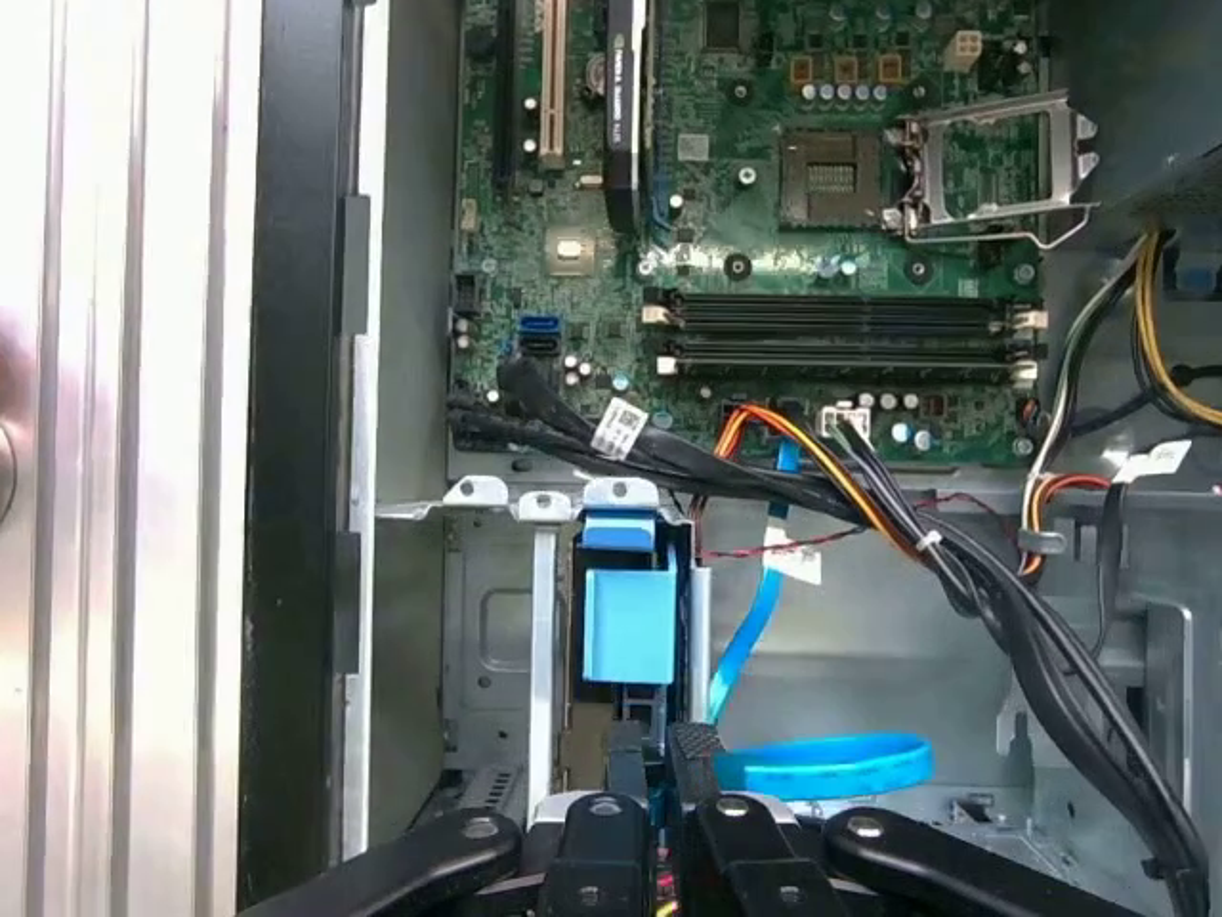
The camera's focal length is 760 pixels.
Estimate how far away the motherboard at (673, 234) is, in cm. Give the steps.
Real size ~ 23.1 cm
Edges: (457, 234), (1028, 234)
Size in pixels = 1028 - 457 = 571 px
Depth = focal length * real size / size in pixels = 760 * 23.1 / 571 = 30.7 cm
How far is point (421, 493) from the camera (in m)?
0.281
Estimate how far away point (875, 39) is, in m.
0.317
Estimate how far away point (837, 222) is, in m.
0.314
